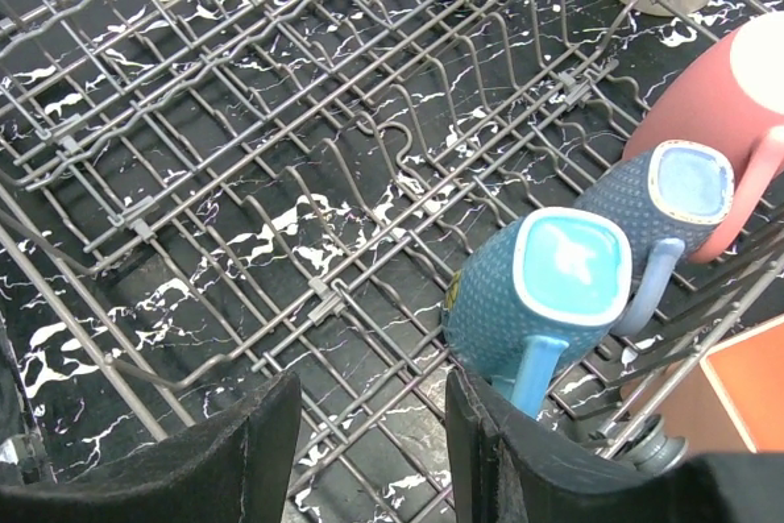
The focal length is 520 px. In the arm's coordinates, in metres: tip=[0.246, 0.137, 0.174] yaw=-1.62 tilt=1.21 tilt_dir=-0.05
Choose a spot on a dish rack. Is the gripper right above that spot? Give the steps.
Dish rack: at (276, 174)
Going straight down, the gripper lands at: (381, 440)
Offset right in the picture: about -0.072 m
Offset up in the picture: about 0.176 m
Picture right, in the arm's axes = (cos(yaw), sin(yaw)) = (cos(-1.62), sin(-1.62)) = (-0.049, -0.999)
Picture up, in the arm's axes = (-sin(yaw), cos(yaw)) = (0.999, -0.049)
Move = offset right * picture right + offset up * picture up = -0.072 * (-0.049, -0.999) + 0.176 * (0.999, -0.049) = (0.179, 0.063) m
New position = tip + move = (0.246, 0.137) + (0.179, 0.063) = (0.425, 0.200) m
Length of the move = sqrt(0.179^2 + 0.063^2) = 0.190 m
Lined up (within 0.02 m)? 0.190 >= 0.02, so no
